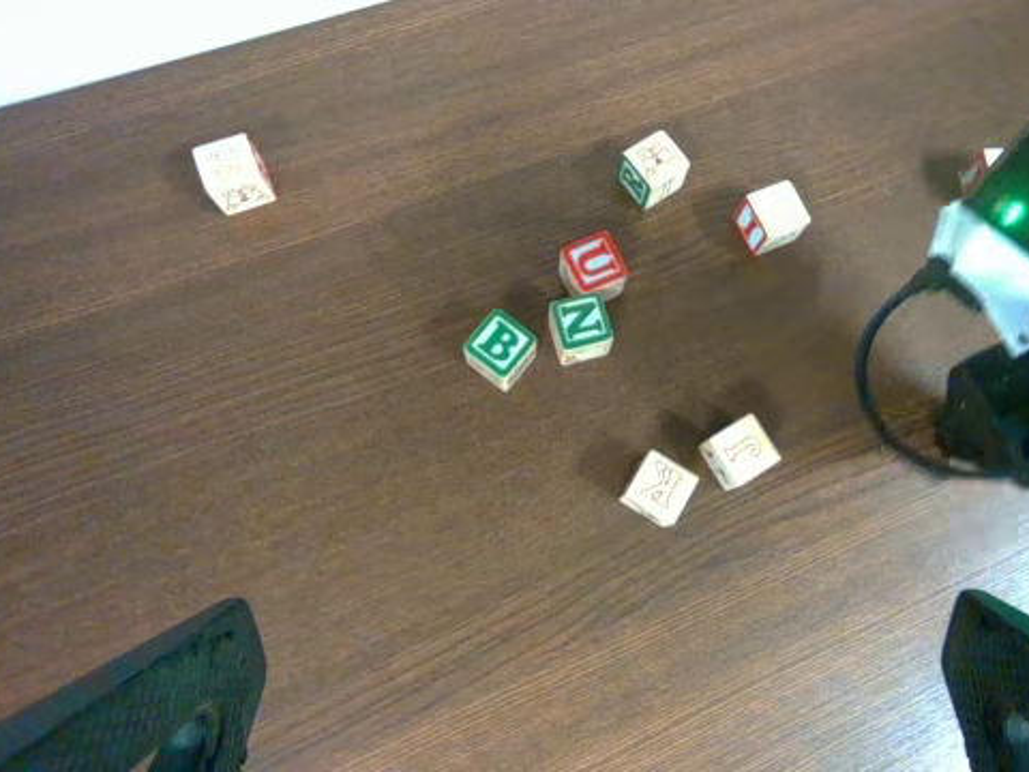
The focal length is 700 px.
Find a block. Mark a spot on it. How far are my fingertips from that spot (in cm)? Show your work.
Where the fingertips would meet: pixel (600, 634), depth ≈ 9.5 cm
Block: pixel (232, 170), depth ≈ 39.4 cm
Forward = object depth − fingertip depth = 39.4 − 9.5 = 29.9 cm
Right of the fingertips ≈ -21.3 cm
Down from the fingertips ≈ -15.7 cm
Total distance = √(forward² + right² + down²) = √(29.9² + (-21.3)² + (-15.7)²) = 39.9 cm
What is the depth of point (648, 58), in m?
0.48
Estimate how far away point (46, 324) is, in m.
0.39
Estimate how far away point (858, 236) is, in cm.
45.9
